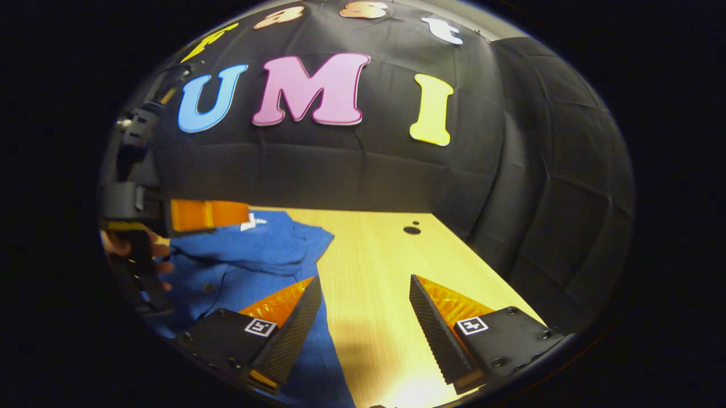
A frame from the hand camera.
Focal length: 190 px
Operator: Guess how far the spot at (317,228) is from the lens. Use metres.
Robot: about 0.47 m
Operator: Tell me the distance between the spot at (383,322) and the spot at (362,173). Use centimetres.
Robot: about 47 cm
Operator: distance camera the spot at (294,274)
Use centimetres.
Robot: about 28 cm
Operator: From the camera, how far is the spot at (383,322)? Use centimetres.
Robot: about 21 cm
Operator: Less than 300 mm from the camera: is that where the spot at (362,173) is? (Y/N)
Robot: N
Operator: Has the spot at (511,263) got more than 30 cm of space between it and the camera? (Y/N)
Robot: Y
